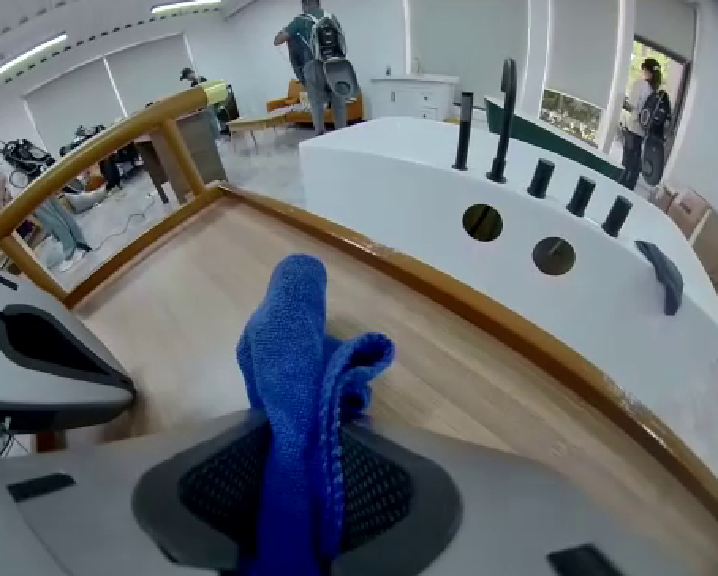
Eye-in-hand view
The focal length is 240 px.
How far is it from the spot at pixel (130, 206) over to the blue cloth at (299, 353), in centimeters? 329 cm
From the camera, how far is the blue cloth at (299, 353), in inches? 4 in
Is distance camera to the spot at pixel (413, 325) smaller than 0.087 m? no
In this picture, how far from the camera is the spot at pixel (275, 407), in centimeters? 9 cm
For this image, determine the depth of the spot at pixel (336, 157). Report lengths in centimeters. 76 cm
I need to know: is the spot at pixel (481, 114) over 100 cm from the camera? yes
